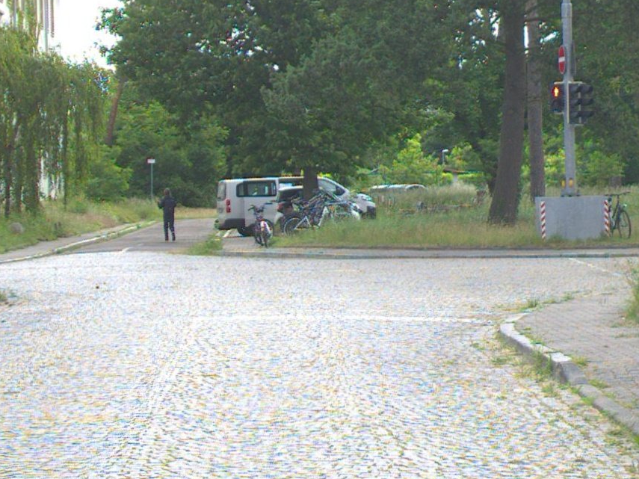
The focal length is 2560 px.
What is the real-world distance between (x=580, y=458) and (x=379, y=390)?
4.40 metres

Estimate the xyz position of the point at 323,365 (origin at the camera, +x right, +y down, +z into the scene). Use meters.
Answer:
(0.03, 1.04, 21.18)

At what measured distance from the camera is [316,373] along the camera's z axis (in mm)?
20256

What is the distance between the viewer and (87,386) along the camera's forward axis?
19314 mm

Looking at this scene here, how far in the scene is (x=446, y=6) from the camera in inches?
2371

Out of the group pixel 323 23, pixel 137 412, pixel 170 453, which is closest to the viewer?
pixel 170 453

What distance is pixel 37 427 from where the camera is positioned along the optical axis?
16.1 metres

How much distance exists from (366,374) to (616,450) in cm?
552

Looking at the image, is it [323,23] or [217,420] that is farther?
[323,23]

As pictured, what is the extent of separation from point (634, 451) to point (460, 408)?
2092 mm

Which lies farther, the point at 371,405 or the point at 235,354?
the point at 235,354

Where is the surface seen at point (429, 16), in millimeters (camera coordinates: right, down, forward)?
(2503, -5079, 58429)

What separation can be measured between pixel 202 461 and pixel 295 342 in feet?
33.6

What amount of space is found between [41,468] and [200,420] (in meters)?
2.62

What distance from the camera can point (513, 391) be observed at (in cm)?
1880

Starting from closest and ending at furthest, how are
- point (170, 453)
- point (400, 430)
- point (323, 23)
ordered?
1. point (170, 453)
2. point (400, 430)
3. point (323, 23)

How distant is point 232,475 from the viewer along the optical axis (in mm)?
13160

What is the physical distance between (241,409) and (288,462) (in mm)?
2924

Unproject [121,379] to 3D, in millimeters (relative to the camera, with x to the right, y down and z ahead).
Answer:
(-1542, 1082, 19953)

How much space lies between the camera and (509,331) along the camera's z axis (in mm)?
26089

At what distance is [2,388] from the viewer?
63.8 feet

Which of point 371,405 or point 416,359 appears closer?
point 371,405

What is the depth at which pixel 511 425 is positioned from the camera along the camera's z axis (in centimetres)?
1604
